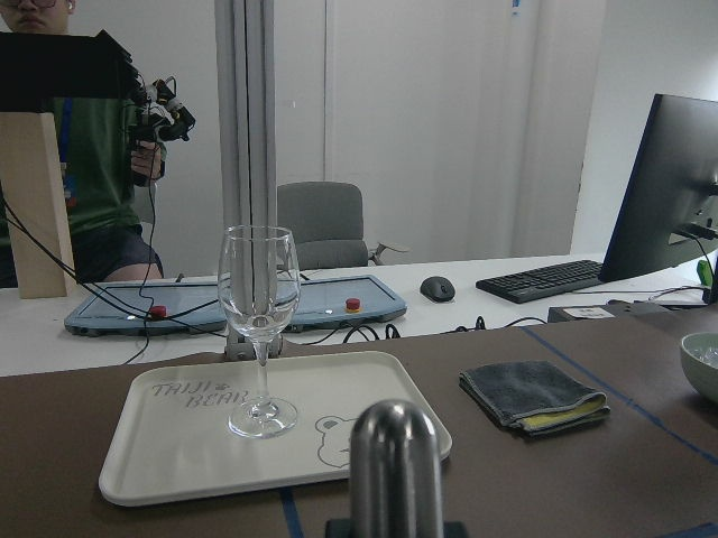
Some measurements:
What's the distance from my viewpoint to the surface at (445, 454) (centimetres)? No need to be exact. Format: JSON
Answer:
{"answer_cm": 48}
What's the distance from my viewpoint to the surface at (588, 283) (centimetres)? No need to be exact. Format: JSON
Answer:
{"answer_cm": 134}
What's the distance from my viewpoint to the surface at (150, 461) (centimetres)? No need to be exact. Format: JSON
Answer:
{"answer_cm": 47}
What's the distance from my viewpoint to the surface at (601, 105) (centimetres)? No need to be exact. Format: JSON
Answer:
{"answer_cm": 218}
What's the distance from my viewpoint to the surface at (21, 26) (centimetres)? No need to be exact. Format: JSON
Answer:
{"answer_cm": 134}
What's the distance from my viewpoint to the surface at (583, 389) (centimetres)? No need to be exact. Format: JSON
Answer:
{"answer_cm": 58}
